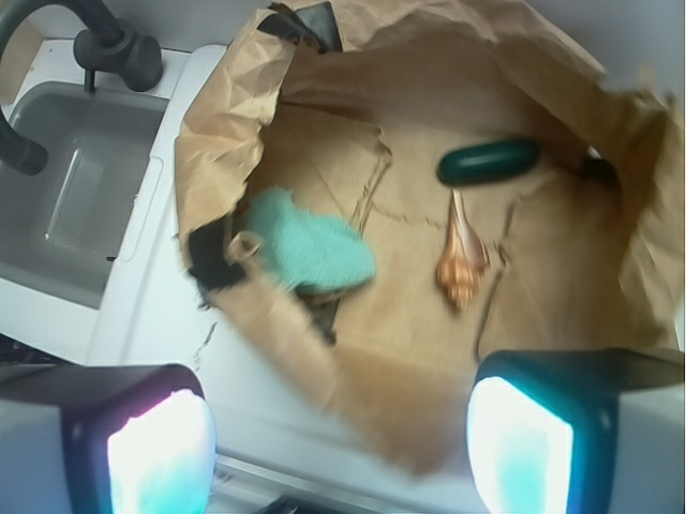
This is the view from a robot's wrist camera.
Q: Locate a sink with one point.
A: x=76, y=182
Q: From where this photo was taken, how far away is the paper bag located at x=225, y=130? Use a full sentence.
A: The camera depth at the paper bag located at x=225, y=130 is 15.8 cm.
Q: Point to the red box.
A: I can't see the red box here.
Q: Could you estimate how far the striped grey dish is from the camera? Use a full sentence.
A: I'd need a view that shows the striped grey dish, and this one doesn't.
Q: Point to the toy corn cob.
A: I can't see the toy corn cob here.
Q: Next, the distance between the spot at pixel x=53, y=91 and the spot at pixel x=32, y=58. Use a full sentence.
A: The real-world distance between the spot at pixel x=53, y=91 and the spot at pixel x=32, y=58 is approximately 5.7 cm.
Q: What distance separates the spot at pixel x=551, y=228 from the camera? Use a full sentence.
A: The camera sees the spot at pixel x=551, y=228 at a depth of 23.9 cm.
